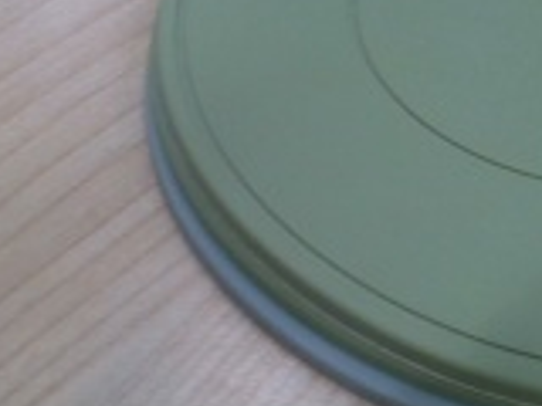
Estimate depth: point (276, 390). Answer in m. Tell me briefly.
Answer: The distance from the camera to point (276, 390) is 0.120 m.
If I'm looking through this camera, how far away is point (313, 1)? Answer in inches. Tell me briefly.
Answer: In camera coordinates, point (313, 1) has a depth of 6.2 in.
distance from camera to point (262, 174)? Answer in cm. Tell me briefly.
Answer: The range from the camera to point (262, 174) is 12.9 cm.
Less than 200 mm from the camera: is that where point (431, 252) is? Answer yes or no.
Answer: Yes.
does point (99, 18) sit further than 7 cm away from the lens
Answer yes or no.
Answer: Yes.
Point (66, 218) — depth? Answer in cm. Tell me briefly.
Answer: Point (66, 218) lies at roughly 13.8 cm from the camera.
